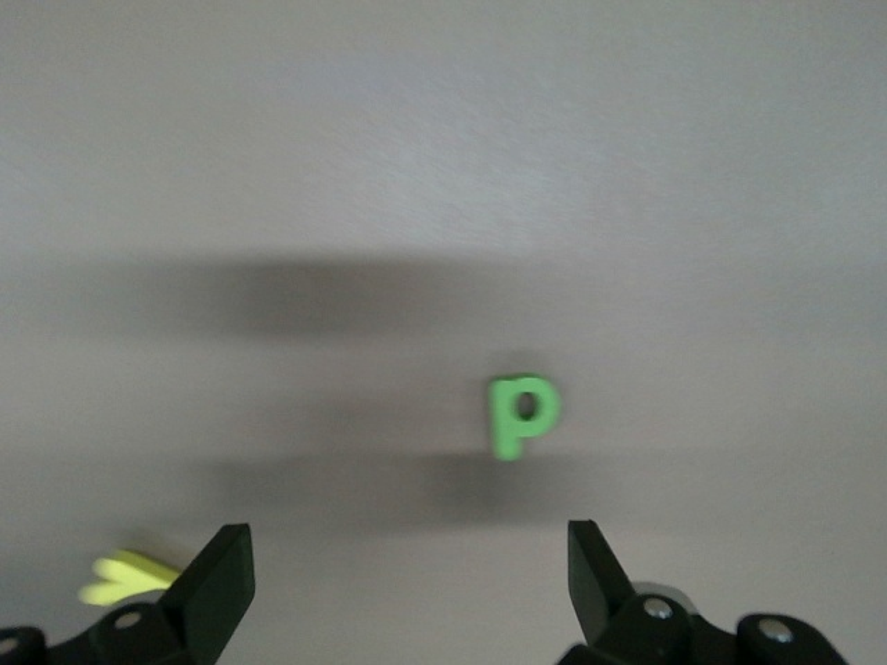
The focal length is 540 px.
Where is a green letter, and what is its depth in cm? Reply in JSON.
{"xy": [513, 426], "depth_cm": 19.3}
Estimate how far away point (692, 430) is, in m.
0.20
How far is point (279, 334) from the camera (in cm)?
18.9
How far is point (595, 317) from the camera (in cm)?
19.2
